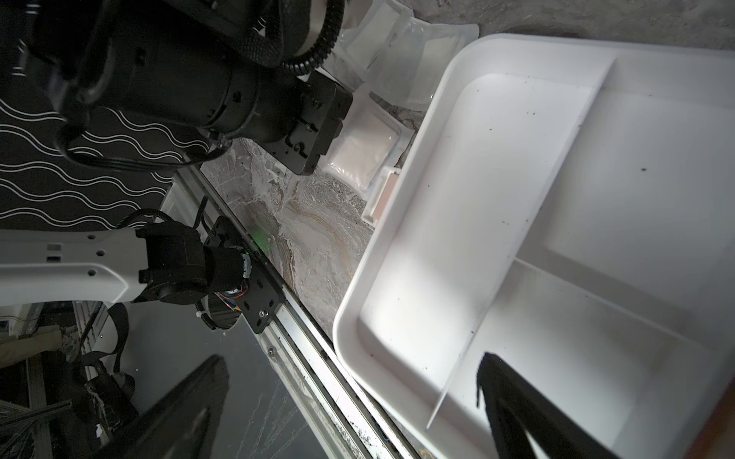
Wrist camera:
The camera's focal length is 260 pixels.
Left of the end effector or right of it, where's the white tray at (590, 287)?
In this image, the white tray at (590, 287) sits on the gripper's right.
The white tray at (590, 287) — how far ahead of the fingertips along the approach axis (cm)?
Counting only the direction the gripper points, the white tray at (590, 287) is ahead of the jaw tips by 4.7 centimetres.
